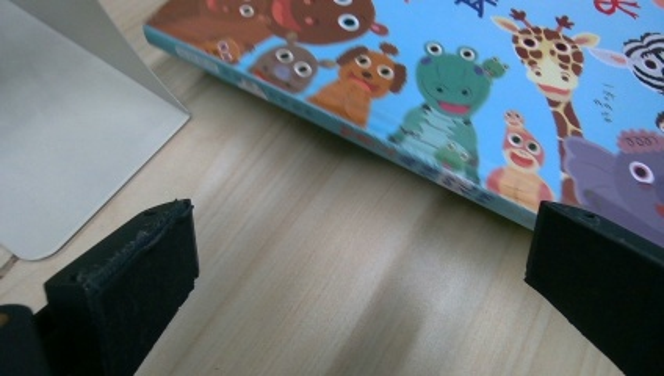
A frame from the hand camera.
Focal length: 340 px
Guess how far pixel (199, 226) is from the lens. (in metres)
0.138
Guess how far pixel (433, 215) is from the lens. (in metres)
0.150
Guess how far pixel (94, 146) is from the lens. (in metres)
0.145
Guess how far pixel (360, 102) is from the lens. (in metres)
0.132
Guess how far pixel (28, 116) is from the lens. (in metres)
0.147
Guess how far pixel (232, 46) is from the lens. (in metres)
0.140
